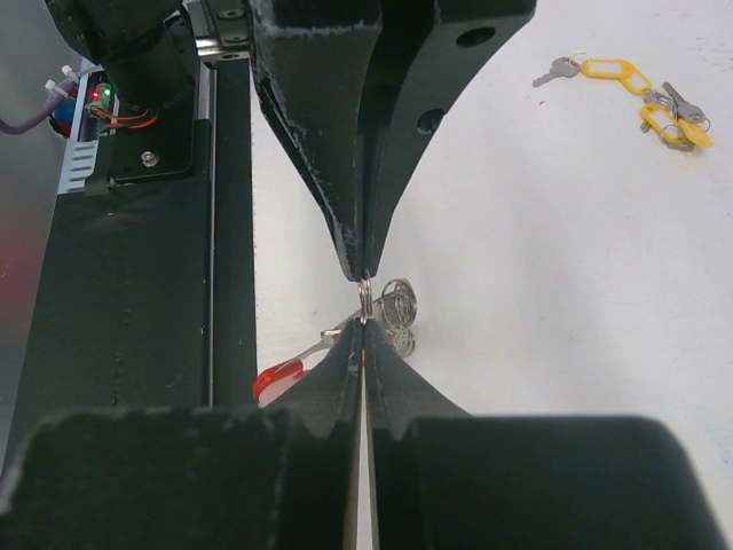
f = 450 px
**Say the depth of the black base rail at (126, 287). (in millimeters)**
approximately 339mm

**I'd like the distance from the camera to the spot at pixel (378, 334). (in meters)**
approximately 0.132m

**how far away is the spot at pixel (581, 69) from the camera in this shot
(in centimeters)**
approximately 42.8cm

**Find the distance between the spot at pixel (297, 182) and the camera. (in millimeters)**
approximately 382mm

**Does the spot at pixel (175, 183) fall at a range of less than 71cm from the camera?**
yes

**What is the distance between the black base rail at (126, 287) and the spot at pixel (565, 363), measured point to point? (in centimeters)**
approximately 32.9cm

